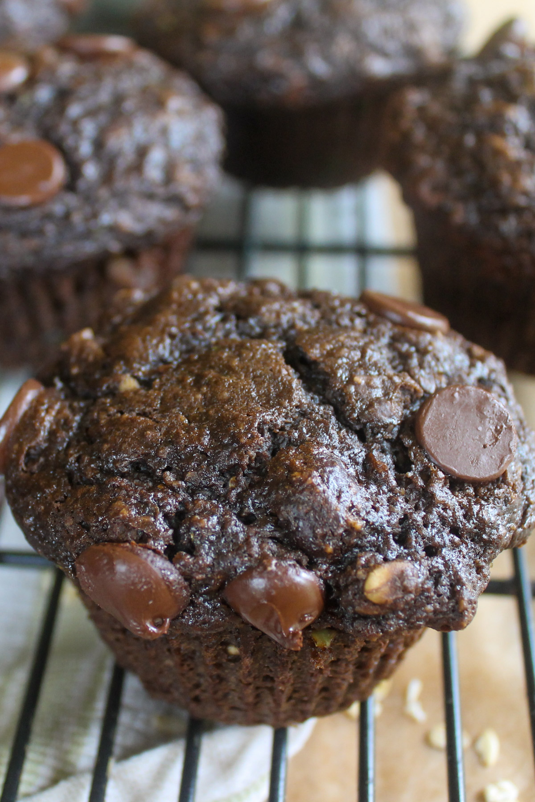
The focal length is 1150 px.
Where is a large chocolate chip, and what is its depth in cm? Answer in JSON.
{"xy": [133, 586], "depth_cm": 20.0}
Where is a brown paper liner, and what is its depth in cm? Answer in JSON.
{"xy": [254, 669], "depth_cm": 21.9}
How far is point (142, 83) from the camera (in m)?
0.318
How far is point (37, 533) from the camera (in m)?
0.214
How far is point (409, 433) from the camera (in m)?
0.218
